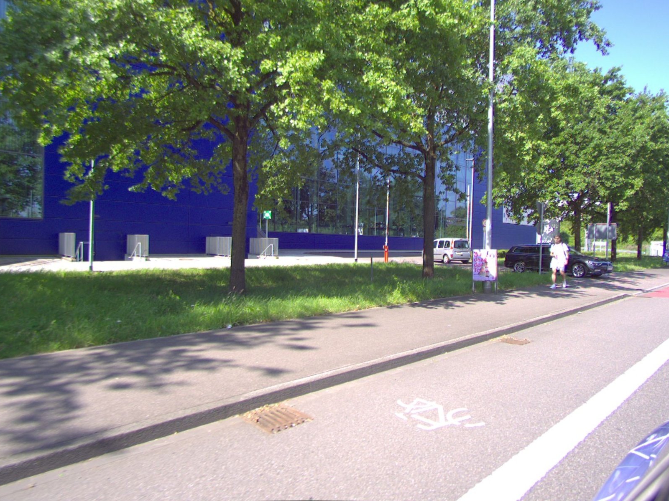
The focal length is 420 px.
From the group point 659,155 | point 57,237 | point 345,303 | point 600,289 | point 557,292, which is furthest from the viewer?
point 659,155

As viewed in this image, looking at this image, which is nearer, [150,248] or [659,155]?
[150,248]

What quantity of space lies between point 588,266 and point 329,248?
1029 inches

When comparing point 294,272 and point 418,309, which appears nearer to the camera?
point 418,309

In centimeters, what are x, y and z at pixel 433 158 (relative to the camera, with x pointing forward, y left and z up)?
(1748, -407, 366)

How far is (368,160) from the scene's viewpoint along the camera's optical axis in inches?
637

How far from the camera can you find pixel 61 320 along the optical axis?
18.6ft

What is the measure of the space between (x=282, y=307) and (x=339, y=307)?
1282 mm

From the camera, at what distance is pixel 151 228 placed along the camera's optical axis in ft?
75.1

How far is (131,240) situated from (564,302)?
64.6ft

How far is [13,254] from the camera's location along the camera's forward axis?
1851 centimetres

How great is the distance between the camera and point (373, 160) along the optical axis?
16401mm

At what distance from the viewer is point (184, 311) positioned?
6947 mm

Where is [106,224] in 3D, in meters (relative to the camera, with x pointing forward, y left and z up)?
(21.26, 12.08, 1.34)

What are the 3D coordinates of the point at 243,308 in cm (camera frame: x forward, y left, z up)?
(724, 162, -98)

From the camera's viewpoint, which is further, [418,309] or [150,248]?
[150,248]

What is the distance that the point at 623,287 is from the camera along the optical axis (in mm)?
16148

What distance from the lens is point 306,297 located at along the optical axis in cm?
927

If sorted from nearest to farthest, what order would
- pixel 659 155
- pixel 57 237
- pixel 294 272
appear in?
pixel 294 272
pixel 57 237
pixel 659 155

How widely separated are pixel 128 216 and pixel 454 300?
1864cm

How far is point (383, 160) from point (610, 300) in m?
8.52

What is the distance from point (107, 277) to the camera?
40.2 feet

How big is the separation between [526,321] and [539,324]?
52 cm
